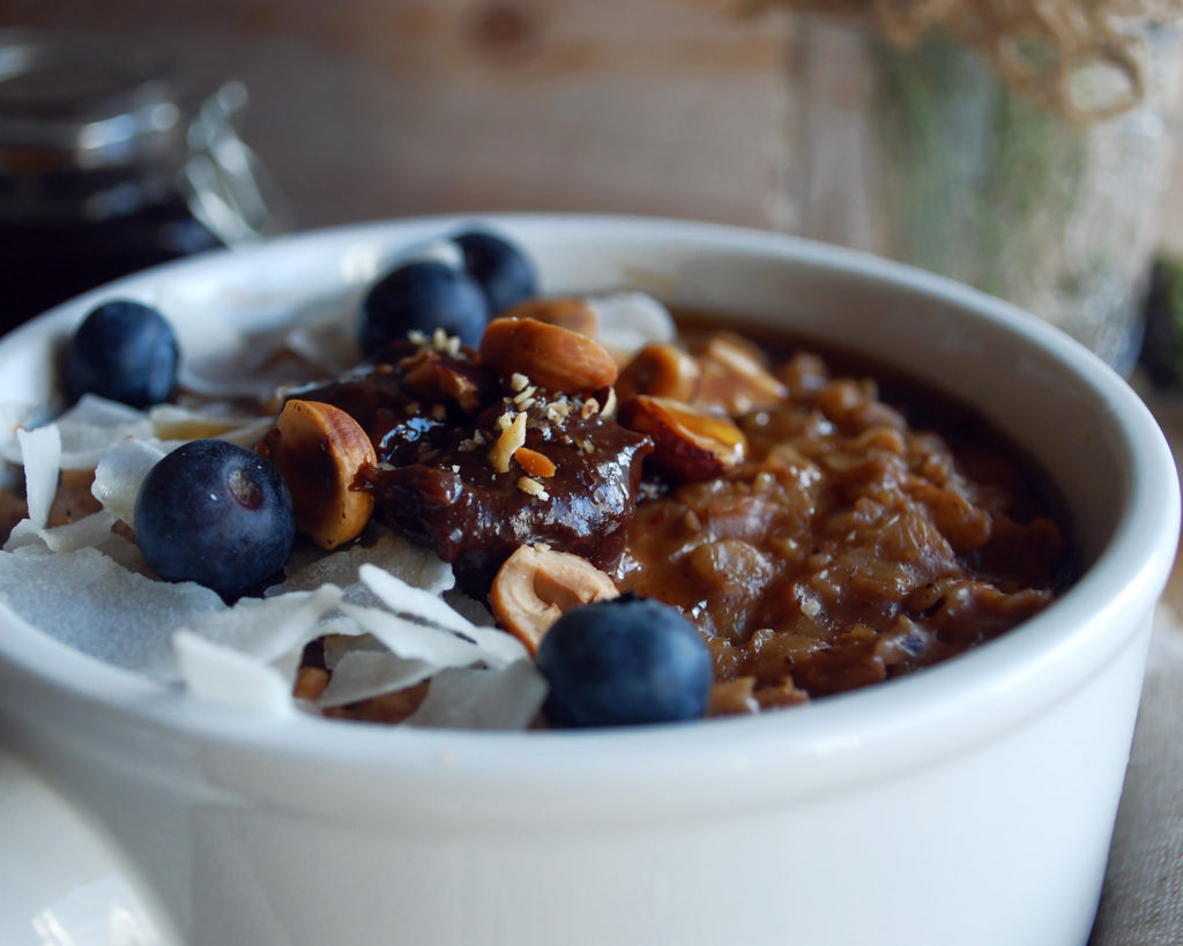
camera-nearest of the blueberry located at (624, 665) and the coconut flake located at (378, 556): blueberry
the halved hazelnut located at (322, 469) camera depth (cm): 19
